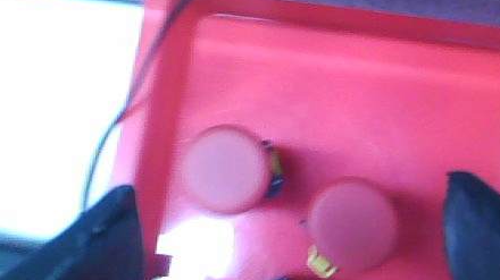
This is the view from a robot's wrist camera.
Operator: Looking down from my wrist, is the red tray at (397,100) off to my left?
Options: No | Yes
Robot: No
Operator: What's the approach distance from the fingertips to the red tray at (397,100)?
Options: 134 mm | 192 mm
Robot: 192 mm
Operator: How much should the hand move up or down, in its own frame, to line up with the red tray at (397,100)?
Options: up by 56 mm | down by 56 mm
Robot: down by 56 mm
